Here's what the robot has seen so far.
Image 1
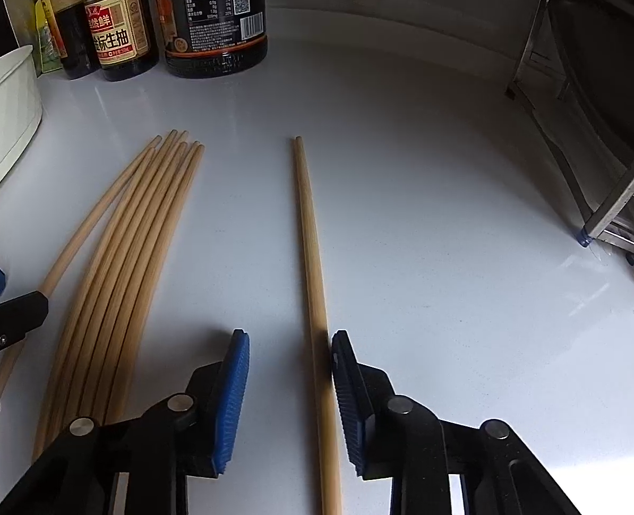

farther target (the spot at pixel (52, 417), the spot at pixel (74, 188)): the spot at pixel (74, 188)
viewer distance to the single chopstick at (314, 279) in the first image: 14cm
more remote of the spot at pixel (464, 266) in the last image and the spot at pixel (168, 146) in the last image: the spot at pixel (168, 146) in the last image
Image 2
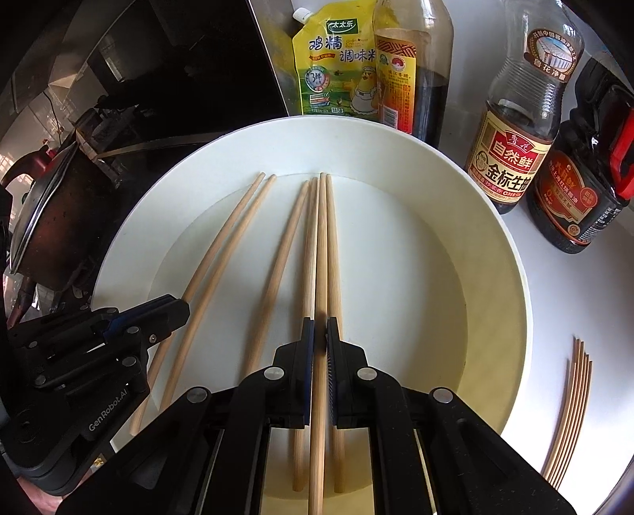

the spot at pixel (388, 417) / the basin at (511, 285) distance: 9cm
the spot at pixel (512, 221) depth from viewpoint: 18cm
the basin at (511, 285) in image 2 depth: 9cm
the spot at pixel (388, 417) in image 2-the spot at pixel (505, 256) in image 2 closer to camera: the spot at pixel (388, 417) in image 2
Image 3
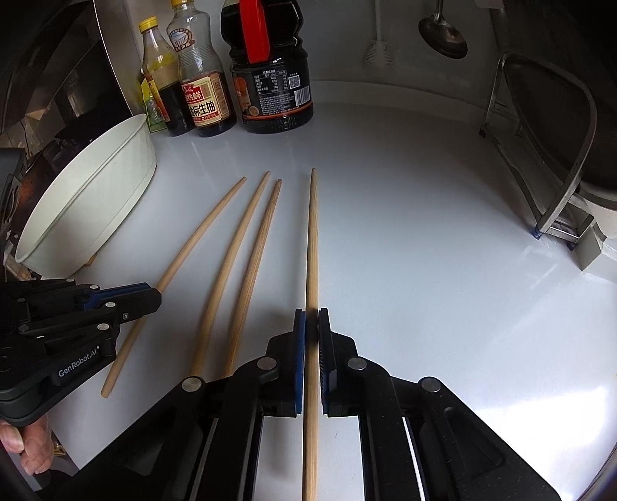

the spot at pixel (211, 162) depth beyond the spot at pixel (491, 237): 10cm
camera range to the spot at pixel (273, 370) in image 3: 7cm
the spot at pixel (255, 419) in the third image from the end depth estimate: 11cm
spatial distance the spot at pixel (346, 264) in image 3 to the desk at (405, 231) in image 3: 6cm
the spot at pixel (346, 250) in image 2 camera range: 17cm
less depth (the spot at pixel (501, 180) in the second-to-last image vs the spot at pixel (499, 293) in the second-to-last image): the spot at pixel (499, 293) in the second-to-last image
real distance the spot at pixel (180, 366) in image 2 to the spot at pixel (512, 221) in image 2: 33cm
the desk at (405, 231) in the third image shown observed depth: 17cm
